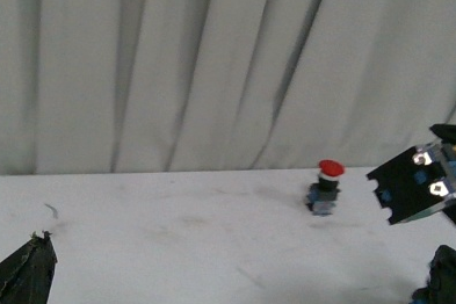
Q: How far away is the held button at x=432, y=182 from the hand's fingertips in mm?
A: 174 mm
